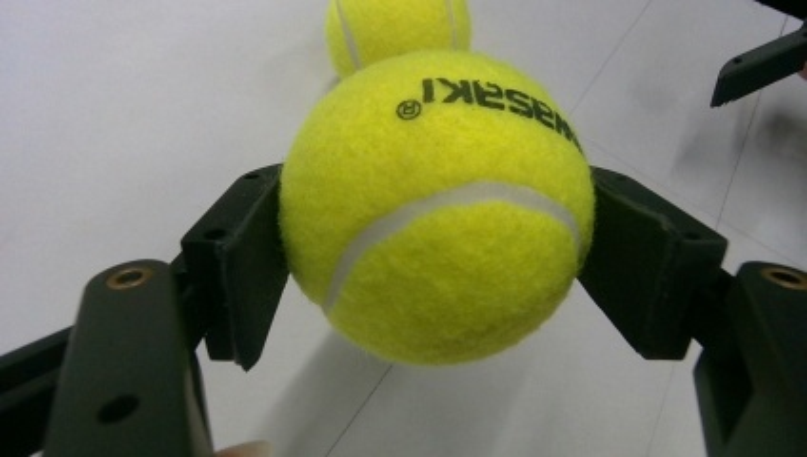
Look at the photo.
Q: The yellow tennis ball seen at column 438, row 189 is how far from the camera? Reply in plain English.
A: Looking through the camera, the yellow tennis ball seen at column 438, row 189 is about 7.0 centimetres away.
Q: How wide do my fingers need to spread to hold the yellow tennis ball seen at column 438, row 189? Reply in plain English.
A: The physical width of the yellow tennis ball seen at column 438, row 189 comes out to 6.5 centimetres.
